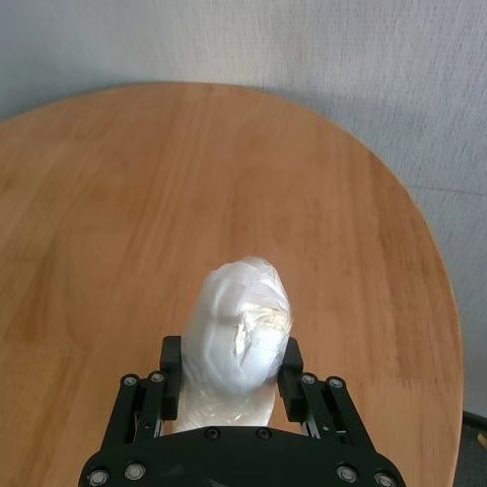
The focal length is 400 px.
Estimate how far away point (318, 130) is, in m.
0.380
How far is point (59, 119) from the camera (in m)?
0.492
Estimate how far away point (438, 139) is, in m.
0.412
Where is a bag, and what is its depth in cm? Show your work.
Location: (240, 325)
Endpoints: (182, 340), (284, 354)
Span in the image = √((284 - 182)² + (354 - 340)²) = 103 px
Actual span ≈ 3.9 cm
Distance = focal length · actual span / span in the image = 400 · 3.9 / 103 = 15.1 cm
